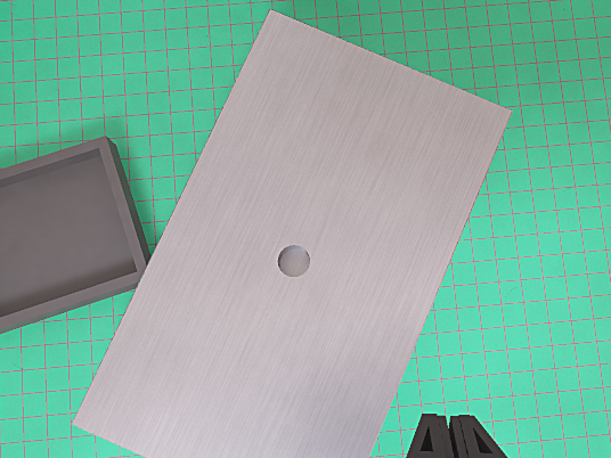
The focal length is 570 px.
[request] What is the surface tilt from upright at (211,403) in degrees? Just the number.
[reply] 90
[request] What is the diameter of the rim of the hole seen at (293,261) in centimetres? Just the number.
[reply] 1.2
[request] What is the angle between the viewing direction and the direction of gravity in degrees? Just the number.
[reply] 11
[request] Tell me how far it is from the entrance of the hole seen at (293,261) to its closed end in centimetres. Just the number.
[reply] 1.0
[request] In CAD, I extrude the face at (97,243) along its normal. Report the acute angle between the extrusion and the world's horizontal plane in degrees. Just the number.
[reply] 90
